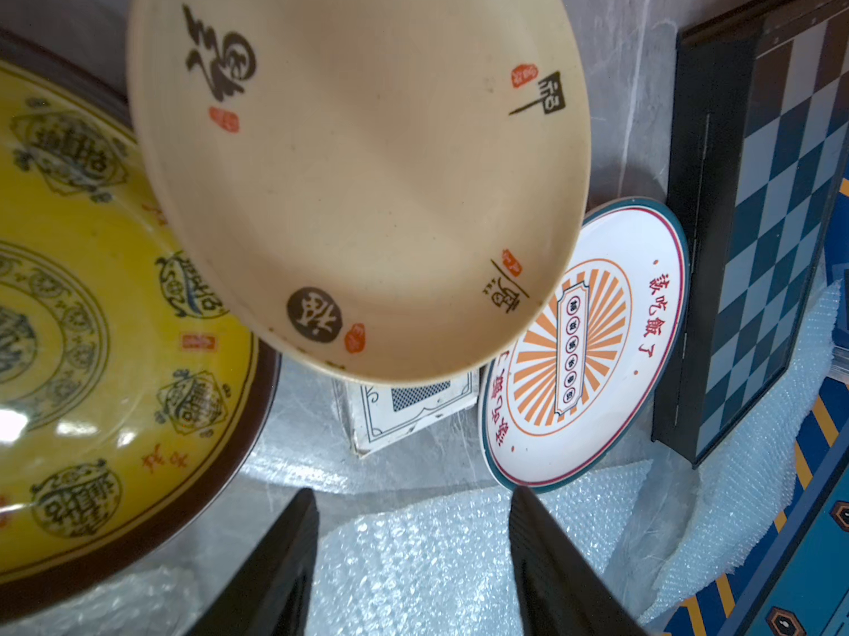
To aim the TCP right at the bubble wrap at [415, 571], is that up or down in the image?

Go down to aim at the bubble wrap at [415, 571].

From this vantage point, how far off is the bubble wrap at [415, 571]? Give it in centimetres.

23.2 centimetres.

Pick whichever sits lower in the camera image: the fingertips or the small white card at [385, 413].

In the camera image, the fingertips appear lower than the small white card at [385, 413].

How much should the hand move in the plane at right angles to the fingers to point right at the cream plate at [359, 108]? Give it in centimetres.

Approximately 1.9 centimetres to the left and 8.3 centimetres up.

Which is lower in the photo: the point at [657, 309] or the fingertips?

The fingertips are lower in the photo.

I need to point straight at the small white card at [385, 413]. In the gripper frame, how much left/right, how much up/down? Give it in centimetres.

The in-plane displacement from the gripper axis to the small white card at [385, 413] amounts to 1.3 centimetres to the left and 2.2 centimetres down.

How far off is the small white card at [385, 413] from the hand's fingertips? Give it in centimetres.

Distance is 6.0 centimetres.

